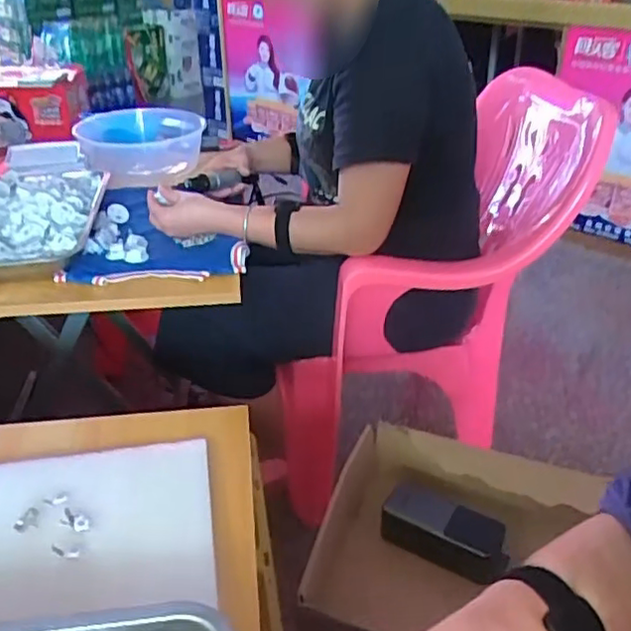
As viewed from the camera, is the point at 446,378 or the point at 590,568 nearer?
the point at 590,568

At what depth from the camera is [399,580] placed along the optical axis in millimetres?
832

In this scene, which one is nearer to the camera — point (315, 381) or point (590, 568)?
point (590, 568)

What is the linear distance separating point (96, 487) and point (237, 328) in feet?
1.729

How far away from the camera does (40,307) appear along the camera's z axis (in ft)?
2.830

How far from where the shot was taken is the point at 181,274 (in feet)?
3.034

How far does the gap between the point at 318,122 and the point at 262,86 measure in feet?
4.449

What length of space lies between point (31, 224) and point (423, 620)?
0.750 m

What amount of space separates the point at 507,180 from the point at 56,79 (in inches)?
41.78

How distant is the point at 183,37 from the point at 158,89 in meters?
0.234

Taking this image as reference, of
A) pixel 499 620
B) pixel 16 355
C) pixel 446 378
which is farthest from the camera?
pixel 16 355

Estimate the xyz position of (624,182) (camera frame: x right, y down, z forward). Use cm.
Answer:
(90.2, -39.0, 189.6)

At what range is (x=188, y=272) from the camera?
92.8 centimetres

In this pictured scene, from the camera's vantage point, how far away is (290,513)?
1.181 meters

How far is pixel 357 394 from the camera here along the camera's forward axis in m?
1.408

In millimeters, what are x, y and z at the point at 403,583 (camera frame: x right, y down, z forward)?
(113, 344, 832)

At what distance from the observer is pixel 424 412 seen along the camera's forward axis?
1420 millimetres

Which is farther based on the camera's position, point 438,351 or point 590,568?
point 438,351

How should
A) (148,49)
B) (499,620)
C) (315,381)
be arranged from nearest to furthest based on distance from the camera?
(499,620), (315,381), (148,49)

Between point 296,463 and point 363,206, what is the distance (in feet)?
1.527

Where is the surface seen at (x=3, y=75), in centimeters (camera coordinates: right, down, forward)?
(-73.8, -56.6, 153.5)

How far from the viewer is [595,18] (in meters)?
1.698

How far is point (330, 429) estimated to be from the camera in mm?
1115
